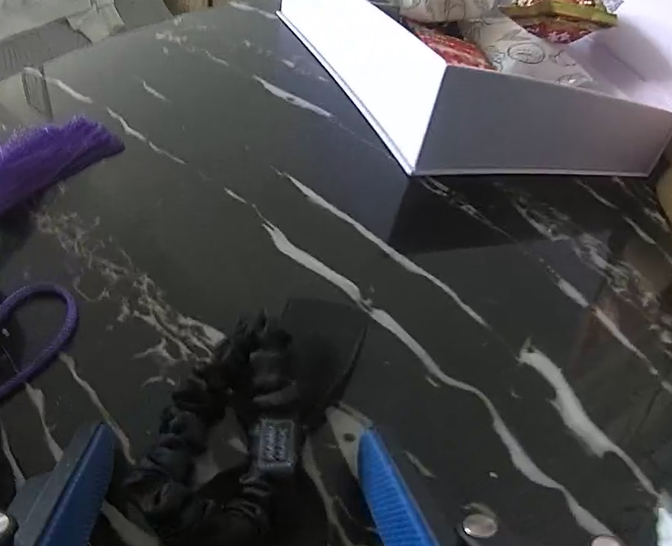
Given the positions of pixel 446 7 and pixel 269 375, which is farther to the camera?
pixel 446 7

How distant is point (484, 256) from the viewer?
0.20 meters

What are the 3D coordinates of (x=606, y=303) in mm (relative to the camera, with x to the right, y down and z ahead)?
(129, 12, 195)

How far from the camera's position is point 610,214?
0.809ft

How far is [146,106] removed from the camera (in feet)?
0.74

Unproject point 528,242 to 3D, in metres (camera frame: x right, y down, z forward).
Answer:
(0.092, -0.015, 0.209)

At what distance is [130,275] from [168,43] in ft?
0.71

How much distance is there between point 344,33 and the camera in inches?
9.99

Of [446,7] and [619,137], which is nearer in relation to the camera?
[619,137]

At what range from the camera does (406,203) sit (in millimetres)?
207

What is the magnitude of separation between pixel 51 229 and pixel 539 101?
9.06 inches

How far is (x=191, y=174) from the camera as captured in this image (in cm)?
19.4

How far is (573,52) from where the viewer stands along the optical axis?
30.2cm

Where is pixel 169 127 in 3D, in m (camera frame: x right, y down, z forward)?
(-0.080, -0.074, 0.215)

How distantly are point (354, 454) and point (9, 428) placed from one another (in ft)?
0.34

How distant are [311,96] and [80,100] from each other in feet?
0.43

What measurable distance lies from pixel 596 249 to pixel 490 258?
0.08 meters

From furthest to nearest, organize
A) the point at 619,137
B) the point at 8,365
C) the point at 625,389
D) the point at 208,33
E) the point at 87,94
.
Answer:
the point at 208,33 → the point at 619,137 → the point at 87,94 → the point at 625,389 → the point at 8,365

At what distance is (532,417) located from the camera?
148mm

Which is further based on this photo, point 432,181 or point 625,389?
point 432,181

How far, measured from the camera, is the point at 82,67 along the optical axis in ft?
0.82

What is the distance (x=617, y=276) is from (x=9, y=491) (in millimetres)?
269

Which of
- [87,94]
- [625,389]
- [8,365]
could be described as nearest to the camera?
[8,365]
